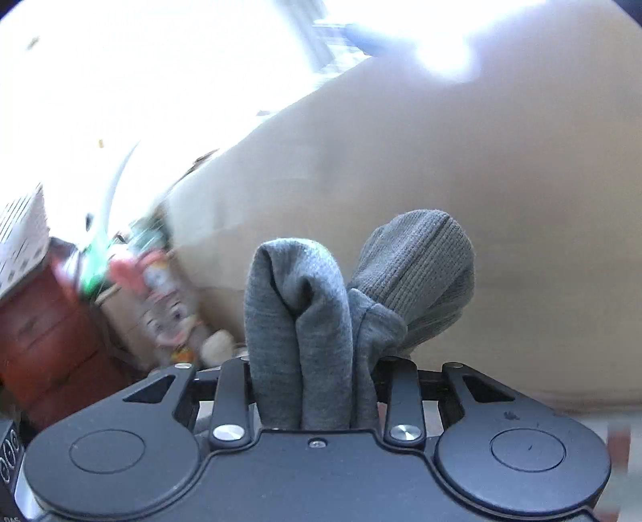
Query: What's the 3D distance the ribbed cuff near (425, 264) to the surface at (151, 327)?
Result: My estimate is 34.0 in.
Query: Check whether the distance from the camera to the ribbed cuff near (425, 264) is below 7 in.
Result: Yes
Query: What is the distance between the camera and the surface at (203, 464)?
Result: Estimated at 1.8 in.
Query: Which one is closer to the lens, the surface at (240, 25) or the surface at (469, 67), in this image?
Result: The surface at (469, 67) is nearer.
